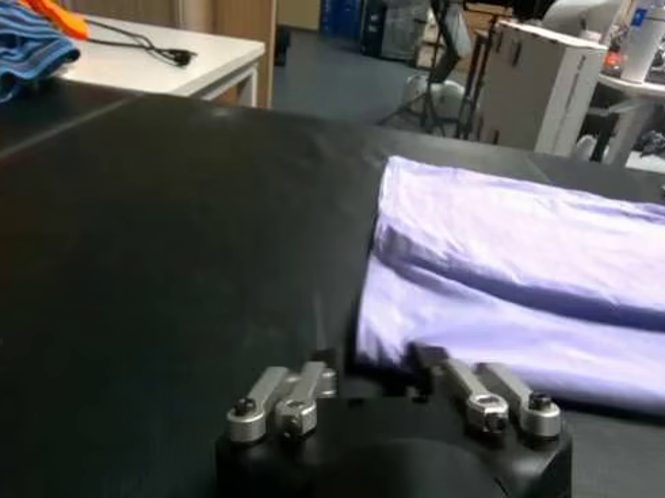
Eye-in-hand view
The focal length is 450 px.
Q1. How far away from the viewer does the spot at (287, 307) sit?
A: 0.265m
B: 0.552m
A1. A

Q2. Range to the spot at (298, 256)?
A: 0.313m
B: 0.500m
A2. A

Q3. ok so the spot at (314, 88) and the shirt at (577, 286), which one is further away from the camera in this shot
A: the spot at (314, 88)
B: the shirt at (577, 286)
A3. A

Q4. What's farther from the viewpoint: the spot at (630, 310) or the spot at (84, 219)?
A: the spot at (84, 219)
B: the spot at (630, 310)
A4. A

Q5. How far does the spot at (241, 380) lie from the point of view of this shot?
A: 0.083m
B: 0.215m
C: 0.134m
D: 0.052m
A5. B

Q6. From this vantage point, how far off is the spot at (146, 379)?
A: 0.358m
B: 0.211m
A6. B

